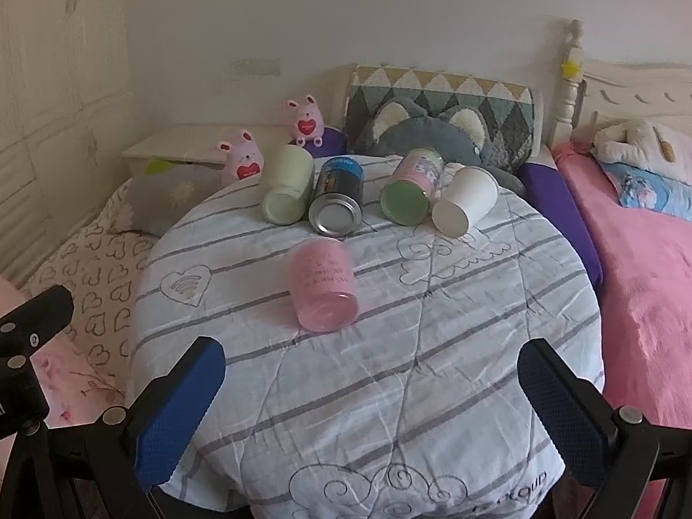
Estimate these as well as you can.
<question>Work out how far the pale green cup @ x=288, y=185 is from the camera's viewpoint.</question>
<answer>0.432 m.</answer>
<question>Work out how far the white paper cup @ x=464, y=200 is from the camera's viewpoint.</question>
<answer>0.423 m.</answer>
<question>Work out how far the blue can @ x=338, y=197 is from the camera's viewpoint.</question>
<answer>0.412 m.</answer>
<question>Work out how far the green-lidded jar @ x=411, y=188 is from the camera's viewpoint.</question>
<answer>0.438 m.</answer>
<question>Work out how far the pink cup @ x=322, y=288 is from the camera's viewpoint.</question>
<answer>0.294 m.</answer>
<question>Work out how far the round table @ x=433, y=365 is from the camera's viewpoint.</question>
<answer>0.284 m.</answer>
